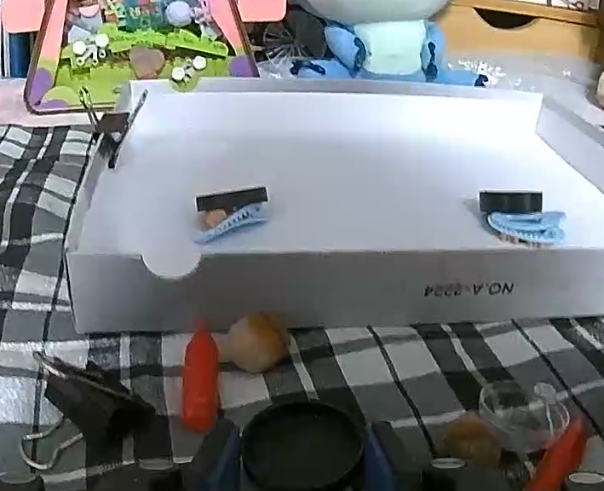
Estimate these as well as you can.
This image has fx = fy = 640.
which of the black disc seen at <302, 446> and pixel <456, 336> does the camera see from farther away pixel <456, 336>
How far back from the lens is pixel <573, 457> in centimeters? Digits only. 18
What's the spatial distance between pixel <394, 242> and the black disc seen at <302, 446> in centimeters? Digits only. 14
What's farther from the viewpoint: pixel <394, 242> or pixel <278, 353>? pixel <394, 242>
